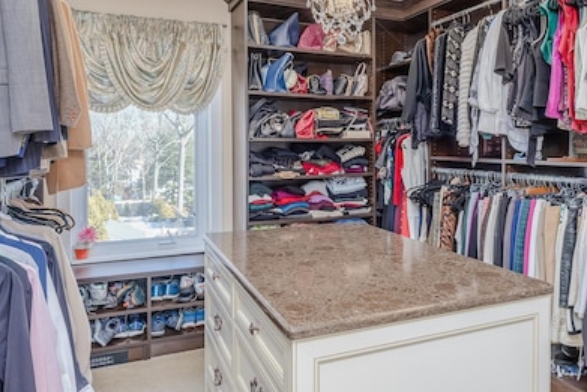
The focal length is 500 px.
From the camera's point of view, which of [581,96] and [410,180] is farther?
[410,180]

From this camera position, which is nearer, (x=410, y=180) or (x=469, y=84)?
(x=469, y=84)

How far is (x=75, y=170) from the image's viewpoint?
256 centimetres

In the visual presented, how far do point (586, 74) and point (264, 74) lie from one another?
2.17m

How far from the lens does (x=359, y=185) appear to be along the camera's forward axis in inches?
154

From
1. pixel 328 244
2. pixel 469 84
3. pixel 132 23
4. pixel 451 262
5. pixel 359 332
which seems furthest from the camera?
pixel 132 23

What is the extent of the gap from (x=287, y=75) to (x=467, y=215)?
1.63 m

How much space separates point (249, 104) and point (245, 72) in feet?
0.80

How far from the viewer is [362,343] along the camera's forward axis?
1237 millimetres

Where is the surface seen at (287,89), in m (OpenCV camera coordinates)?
(-0.04, -0.78, 3.64)

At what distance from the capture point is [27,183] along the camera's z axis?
294cm

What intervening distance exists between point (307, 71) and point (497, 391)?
3.07 meters

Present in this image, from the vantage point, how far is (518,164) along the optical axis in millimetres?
3014

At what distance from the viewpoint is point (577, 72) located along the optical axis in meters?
2.17

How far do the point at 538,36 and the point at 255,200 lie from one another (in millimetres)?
2121

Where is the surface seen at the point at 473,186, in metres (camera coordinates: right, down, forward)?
(1.14, -0.06, 3.10)

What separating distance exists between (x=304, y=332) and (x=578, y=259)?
1.70 meters

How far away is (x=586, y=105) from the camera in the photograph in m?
2.12

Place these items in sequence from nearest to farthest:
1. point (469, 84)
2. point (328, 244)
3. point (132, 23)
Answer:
point (328, 244) < point (469, 84) < point (132, 23)

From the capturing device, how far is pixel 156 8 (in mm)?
3654

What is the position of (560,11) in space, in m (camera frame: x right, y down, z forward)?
(1.32, -0.91, 2.30)

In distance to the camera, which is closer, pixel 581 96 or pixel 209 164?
pixel 581 96

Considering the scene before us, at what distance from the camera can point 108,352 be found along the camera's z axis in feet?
10.8
